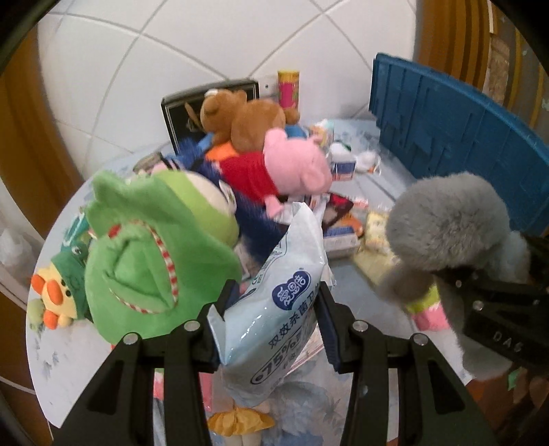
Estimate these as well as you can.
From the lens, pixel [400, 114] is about 38.7 cm away.
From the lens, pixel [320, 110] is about 70.6 cm away.
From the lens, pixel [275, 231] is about 28.1 cm away.
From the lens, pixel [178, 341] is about 6.5 cm away.
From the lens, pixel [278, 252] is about 10.9 cm away.
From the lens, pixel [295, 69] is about 56.3 cm away.
